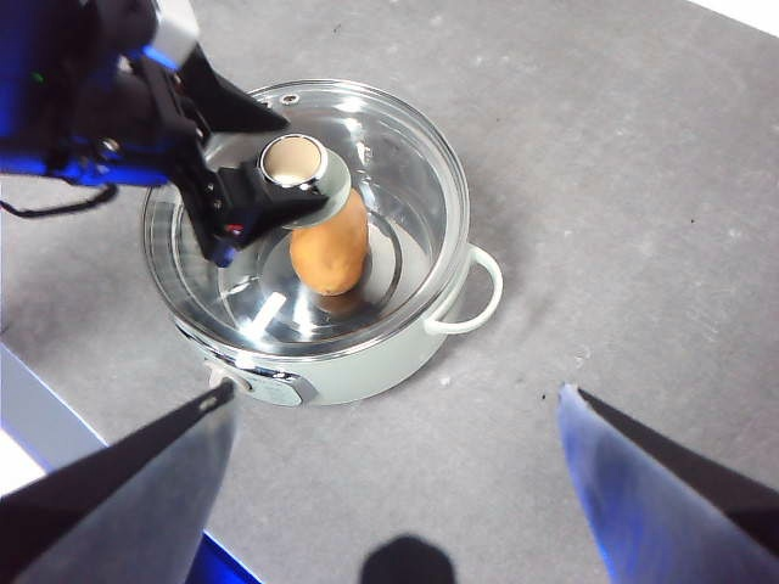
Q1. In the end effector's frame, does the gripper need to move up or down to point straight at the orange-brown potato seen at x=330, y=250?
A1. Down.

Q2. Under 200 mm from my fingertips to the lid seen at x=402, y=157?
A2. No.

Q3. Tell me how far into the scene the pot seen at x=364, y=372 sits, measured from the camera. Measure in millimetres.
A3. Approximately 400 mm.

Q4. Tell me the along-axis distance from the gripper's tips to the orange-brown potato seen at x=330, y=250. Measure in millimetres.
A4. Approximately 297 mm.

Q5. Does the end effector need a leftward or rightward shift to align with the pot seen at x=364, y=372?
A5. Left.

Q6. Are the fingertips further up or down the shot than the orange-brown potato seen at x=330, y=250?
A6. Down.

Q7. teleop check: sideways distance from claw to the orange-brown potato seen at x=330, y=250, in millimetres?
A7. 53 mm to the left.

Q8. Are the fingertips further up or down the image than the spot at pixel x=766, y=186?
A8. Down.

